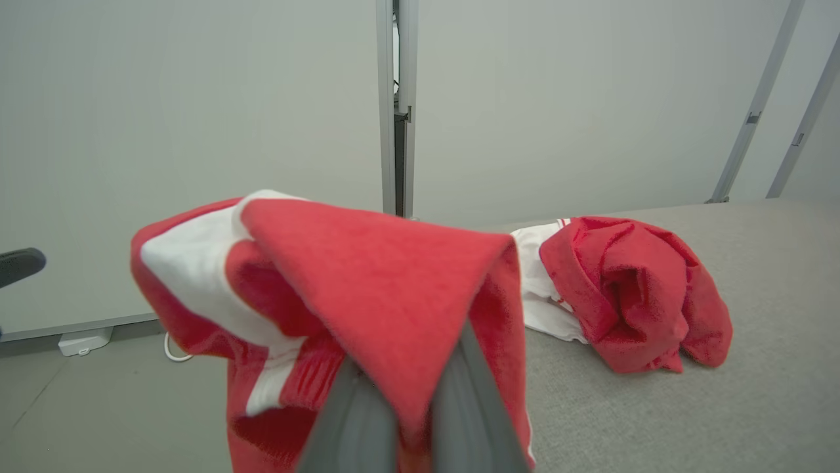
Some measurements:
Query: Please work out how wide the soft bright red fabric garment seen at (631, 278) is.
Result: 3.7 inches
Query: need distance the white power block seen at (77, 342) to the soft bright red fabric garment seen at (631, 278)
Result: 41.5 inches
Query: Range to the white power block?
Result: 27.1 inches
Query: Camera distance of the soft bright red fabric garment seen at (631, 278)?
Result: 8.7 inches
